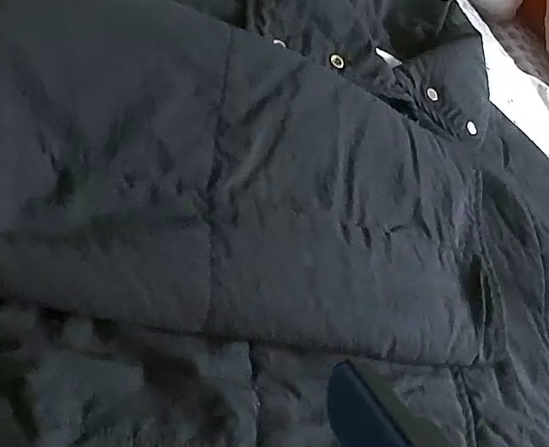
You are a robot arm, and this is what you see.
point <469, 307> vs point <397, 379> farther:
point <469, 307>
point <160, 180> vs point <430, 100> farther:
point <430, 100>
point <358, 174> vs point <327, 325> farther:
point <358, 174>
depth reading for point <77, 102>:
8.3 in
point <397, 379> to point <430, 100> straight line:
9.3 in
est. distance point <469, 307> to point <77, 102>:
9.8 in
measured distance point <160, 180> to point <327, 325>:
3.9 in
